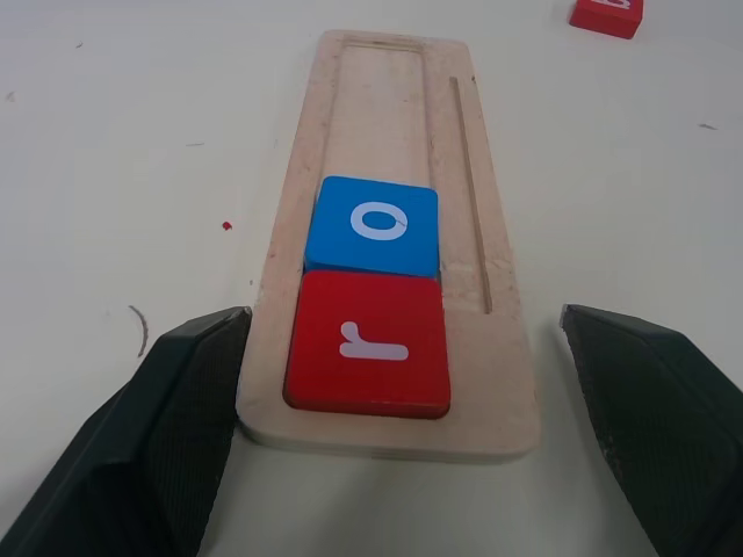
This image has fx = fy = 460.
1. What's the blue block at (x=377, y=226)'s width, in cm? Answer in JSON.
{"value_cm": 3.0}
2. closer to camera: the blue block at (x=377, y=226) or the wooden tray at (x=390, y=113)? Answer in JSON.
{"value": "blue block"}
